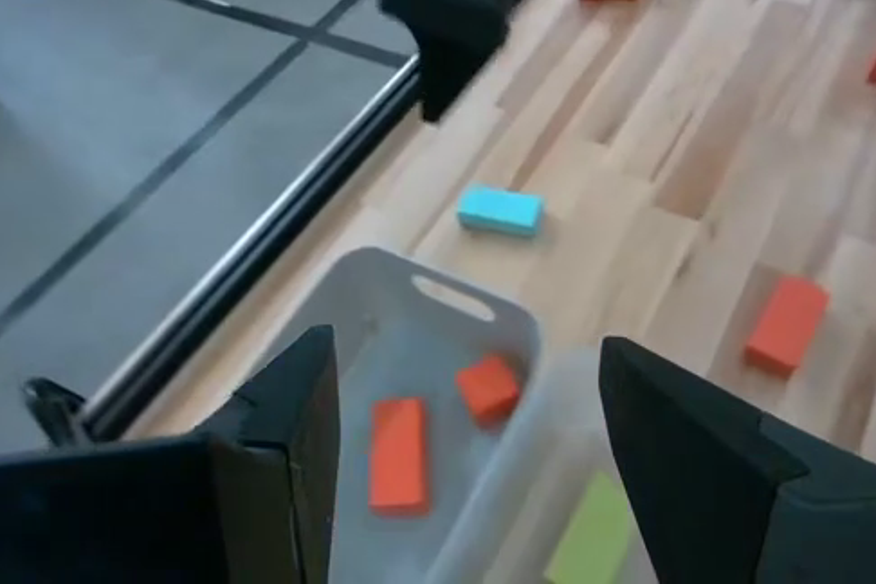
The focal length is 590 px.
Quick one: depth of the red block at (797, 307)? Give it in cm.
35.9
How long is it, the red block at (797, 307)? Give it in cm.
6.4
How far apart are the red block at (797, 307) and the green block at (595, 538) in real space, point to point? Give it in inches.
7.6
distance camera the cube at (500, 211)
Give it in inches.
17.4
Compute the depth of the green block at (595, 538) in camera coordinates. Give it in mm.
292
